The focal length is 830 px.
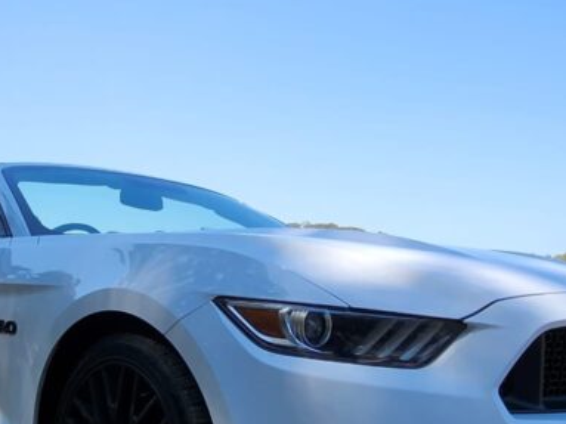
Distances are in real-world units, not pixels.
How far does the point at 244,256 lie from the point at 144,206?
4.79 feet

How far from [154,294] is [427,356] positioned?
28.6 inches

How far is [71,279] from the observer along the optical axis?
2.39m

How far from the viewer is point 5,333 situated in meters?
2.58

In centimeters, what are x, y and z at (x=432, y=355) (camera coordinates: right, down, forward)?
(32, 31, 180)

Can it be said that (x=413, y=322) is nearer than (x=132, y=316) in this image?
Yes

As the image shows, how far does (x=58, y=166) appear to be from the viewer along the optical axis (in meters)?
3.42

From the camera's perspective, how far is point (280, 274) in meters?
1.96

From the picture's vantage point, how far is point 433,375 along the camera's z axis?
1766 millimetres

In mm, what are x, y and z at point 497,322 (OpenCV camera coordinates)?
(474, 247, 1839)

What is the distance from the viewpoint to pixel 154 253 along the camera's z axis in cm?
223

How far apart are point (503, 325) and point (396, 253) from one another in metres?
0.34

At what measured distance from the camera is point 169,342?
2.06 meters

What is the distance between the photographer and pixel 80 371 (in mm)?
2300

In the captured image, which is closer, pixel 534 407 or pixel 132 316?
pixel 534 407

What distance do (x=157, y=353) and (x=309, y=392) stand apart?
481mm

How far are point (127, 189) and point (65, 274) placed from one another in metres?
1.11

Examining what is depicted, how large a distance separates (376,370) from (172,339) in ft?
1.77

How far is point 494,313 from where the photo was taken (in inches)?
73.0

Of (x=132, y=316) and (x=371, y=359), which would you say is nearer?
(x=371, y=359)

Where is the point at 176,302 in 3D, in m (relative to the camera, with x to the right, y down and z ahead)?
(-0.27, 0.23, 2.06)
